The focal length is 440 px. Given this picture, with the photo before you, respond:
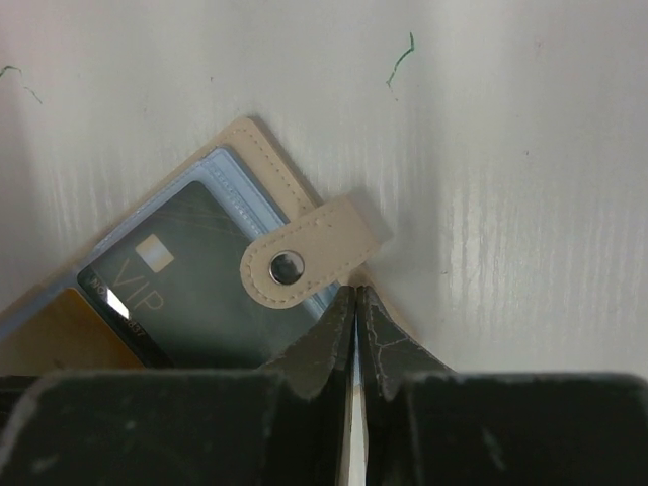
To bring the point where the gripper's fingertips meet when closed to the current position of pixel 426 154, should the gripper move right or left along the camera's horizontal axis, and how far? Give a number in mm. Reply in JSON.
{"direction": "right", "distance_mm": 23}

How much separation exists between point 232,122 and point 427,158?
67 millimetres

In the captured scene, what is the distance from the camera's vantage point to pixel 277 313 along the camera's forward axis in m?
0.16

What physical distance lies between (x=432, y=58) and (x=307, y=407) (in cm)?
12.4

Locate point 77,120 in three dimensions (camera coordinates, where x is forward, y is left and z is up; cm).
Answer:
(15.9, 8.5, 4.2)

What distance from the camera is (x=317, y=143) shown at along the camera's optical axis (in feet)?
0.48

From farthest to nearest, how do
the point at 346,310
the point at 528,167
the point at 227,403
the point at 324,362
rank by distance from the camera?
the point at 528,167 > the point at 346,310 > the point at 324,362 > the point at 227,403

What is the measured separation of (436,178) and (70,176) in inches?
5.12

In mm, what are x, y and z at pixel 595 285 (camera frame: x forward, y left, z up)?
(143, -94, -15)

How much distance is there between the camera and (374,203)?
0.15 m

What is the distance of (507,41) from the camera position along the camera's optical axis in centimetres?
13.1

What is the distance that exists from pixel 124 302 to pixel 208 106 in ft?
0.25

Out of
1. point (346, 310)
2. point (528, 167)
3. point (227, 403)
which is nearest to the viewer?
point (227, 403)

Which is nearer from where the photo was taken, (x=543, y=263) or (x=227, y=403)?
(x=227, y=403)

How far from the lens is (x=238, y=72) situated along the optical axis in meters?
0.15

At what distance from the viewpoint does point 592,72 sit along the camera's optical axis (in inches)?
5.08

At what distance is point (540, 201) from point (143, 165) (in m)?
0.14

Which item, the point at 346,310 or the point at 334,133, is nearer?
the point at 346,310

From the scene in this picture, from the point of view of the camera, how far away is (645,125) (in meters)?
0.13

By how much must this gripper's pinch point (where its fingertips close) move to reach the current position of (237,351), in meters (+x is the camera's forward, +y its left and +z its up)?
(0.014, 0.042, -0.023)

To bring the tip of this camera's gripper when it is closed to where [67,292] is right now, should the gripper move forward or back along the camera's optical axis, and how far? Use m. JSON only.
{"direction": "forward", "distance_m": 0.021}

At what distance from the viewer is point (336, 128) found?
5.72 inches

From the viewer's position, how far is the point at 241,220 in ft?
0.50

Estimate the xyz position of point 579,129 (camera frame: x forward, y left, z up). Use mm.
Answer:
(133, -82, 36)

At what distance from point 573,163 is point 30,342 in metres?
0.21

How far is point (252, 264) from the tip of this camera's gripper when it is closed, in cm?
3.5
